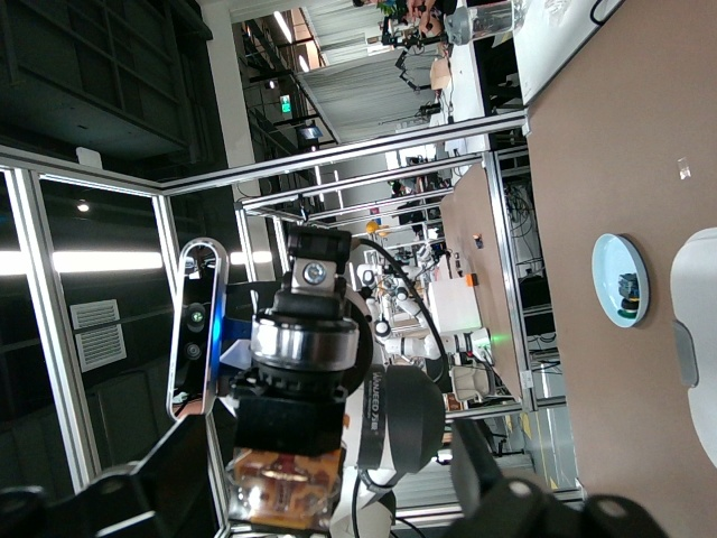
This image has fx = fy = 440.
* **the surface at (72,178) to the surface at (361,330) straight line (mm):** 1136
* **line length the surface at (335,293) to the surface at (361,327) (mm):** 80
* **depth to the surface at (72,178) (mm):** 1101
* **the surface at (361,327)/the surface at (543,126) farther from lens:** surface at (543,126)
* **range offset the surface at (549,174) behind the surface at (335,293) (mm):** 966
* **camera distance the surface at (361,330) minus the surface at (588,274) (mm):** -741
